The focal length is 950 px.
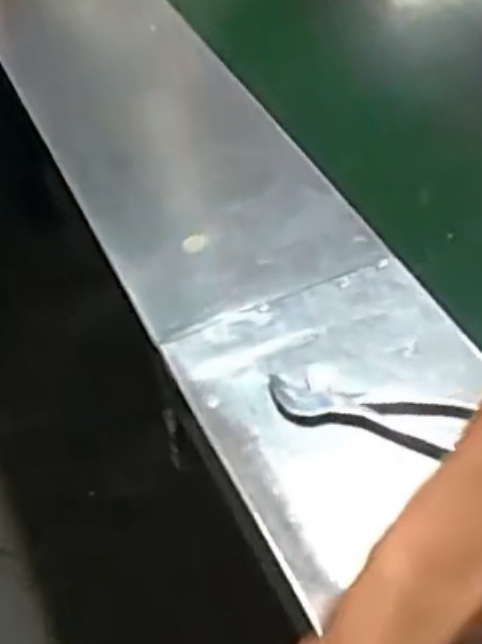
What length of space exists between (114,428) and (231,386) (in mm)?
760

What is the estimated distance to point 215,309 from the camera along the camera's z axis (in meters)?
0.799

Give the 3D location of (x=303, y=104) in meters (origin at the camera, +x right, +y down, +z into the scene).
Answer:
(0.136, -0.477, 2.072)

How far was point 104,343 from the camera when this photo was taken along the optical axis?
149.9cm

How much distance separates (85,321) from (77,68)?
15.55 inches

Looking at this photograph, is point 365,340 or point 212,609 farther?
point 212,609

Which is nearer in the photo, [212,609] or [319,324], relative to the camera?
[319,324]

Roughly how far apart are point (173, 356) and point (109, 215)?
0.571 ft

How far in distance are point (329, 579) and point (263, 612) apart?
2.616 ft

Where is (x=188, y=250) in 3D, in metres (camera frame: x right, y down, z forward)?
(-0.048, -0.064, 0.845)

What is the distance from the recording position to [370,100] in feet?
7.056

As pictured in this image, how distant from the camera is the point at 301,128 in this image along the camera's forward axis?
2141 millimetres

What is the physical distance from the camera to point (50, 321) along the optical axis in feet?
4.693

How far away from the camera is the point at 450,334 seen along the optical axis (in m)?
0.778

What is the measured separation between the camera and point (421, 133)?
2.250 metres

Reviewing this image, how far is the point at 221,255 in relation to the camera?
0.836m

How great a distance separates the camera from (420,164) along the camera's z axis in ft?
7.551

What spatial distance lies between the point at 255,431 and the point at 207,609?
767 millimetres

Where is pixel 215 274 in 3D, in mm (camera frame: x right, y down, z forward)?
(-23, -42, 822)

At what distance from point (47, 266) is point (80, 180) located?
1.583 ft
